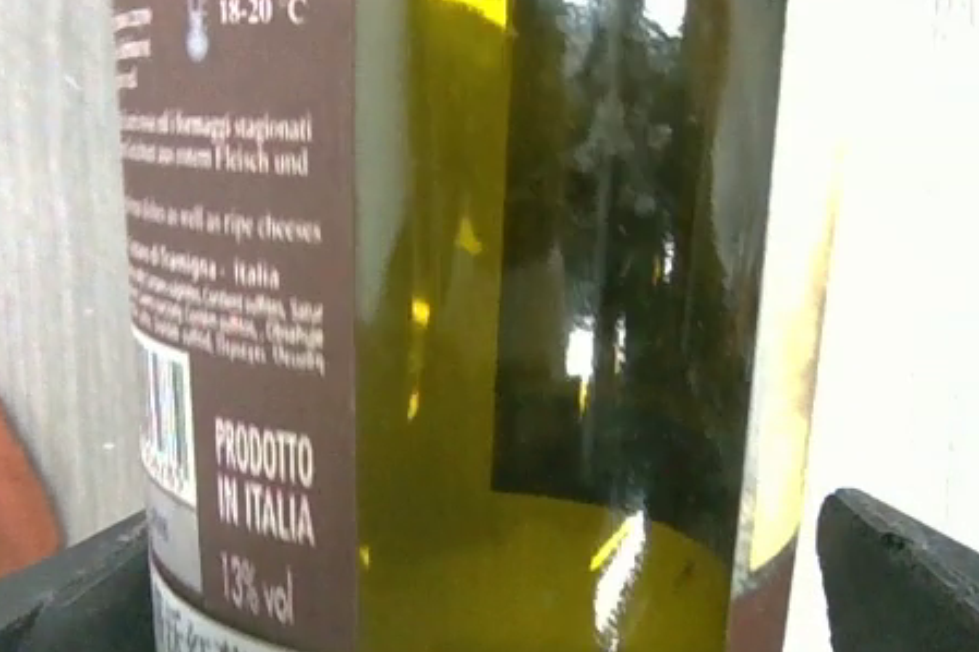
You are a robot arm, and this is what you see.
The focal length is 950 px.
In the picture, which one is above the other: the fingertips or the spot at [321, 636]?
the fingertips
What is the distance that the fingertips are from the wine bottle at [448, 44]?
~0.092 metres
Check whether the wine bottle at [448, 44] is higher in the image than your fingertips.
yes
